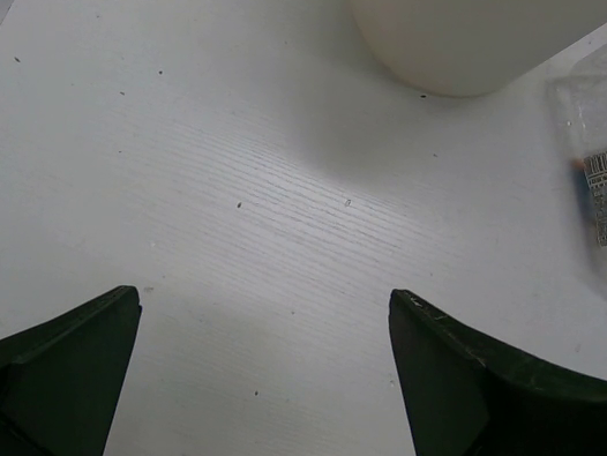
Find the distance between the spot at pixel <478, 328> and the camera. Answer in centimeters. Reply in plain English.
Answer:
The spot at pixel <478, 328> lies at roughly 31.8 centimeters from the camera.
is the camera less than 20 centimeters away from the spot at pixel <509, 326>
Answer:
No.
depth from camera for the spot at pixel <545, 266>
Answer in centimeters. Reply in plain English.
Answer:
The camera is separated from the spot at pixel <545, 266> by 33.6 centimeters.
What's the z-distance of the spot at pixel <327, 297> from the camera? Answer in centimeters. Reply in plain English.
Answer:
From the viewpoint of this photo, the spot at pixel <327, 297> is 30.0 centimeters away.
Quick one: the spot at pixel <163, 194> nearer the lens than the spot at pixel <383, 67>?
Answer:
Yes.
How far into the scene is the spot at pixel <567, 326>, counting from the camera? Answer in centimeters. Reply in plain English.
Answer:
From the look of it, the spot at pixel <567, 326> is 33.2 centimeters from the camera.
